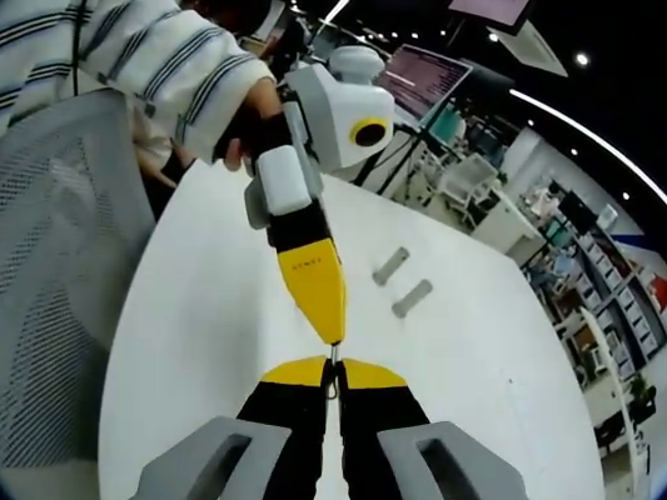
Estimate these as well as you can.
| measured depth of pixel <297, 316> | 28.1 cm |
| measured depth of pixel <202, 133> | 16.1 cm |
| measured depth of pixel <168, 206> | 28.9 cm |
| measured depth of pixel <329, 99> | 14.0 cm |
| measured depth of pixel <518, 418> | 31.6 cm |
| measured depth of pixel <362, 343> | 29.8 cm |
